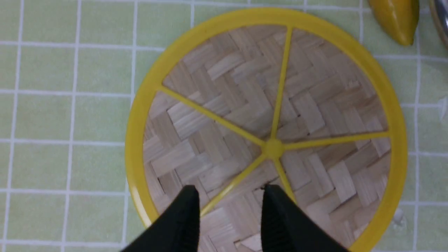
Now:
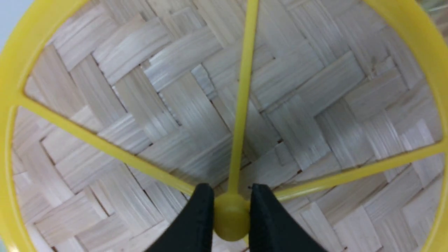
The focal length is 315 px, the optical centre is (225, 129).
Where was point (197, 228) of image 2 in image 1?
on the gripper
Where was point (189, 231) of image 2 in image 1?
on the gripper
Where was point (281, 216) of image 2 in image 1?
on the gripper
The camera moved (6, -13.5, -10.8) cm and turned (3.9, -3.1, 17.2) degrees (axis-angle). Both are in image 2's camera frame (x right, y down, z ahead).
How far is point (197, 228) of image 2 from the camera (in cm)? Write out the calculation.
In image 1: it moves with the camera, so can't triangulate
Depth by eye ≈ 8.4 cm
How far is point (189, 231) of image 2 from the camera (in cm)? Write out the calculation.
In image 1: it moves with the camera, so can't triangulate
Depth by eye ≈ 8.2 cm
